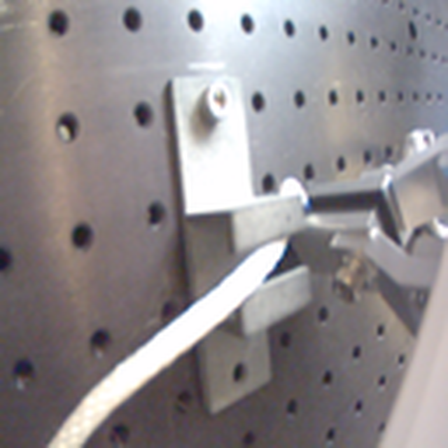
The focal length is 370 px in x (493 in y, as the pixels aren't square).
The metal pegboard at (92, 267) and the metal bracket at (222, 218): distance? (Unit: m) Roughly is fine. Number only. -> 0.04
